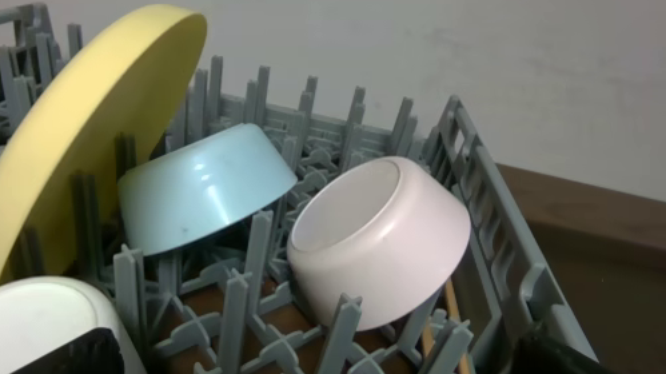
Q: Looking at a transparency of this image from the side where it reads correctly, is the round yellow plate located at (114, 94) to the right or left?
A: Left
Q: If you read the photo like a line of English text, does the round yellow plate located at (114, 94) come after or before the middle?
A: Before
